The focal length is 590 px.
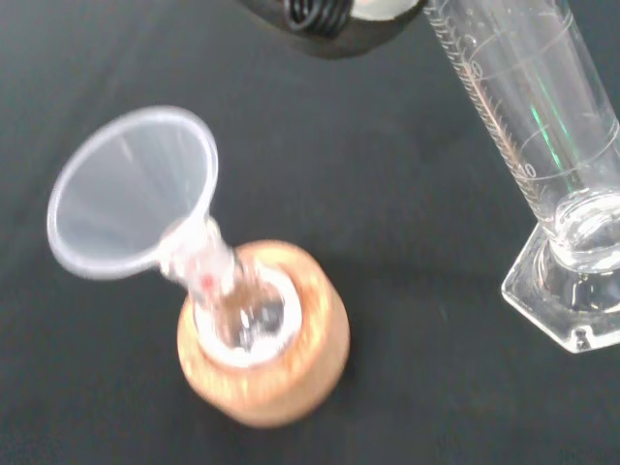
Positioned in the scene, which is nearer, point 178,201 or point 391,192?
point 178,201

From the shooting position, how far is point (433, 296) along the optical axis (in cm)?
28.7

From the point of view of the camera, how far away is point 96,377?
330mm

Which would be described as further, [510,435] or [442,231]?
[442,231]

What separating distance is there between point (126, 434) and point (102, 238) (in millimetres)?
134

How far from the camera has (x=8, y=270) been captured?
1.326 ft

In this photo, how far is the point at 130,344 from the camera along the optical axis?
0.334 meters

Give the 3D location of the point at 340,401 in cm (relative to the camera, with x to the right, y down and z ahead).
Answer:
(1.3, 7.8, 27.4)

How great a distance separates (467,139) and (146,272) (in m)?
0.204

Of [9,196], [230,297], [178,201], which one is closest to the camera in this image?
[178,201]

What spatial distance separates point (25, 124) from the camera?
19.44 inches

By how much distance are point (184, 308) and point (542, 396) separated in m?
0.167

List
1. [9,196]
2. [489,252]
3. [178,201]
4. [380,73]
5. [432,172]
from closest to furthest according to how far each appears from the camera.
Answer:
[178,201]
[489,252]
[432,172]
[380,73]
[9,196]

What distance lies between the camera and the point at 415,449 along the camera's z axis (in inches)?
9.92

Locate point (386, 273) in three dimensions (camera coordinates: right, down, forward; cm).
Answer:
(3.8, 2.1, 30.3)

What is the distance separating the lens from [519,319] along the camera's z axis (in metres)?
0.267

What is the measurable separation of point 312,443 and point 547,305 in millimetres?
121

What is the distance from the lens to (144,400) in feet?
1.021

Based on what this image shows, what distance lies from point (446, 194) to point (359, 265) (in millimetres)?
60

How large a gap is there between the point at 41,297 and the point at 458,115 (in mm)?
281

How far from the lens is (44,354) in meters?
0.352

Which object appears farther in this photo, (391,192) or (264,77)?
(264,77)

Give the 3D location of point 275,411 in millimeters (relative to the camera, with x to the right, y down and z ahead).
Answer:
(-17, 82, 272)
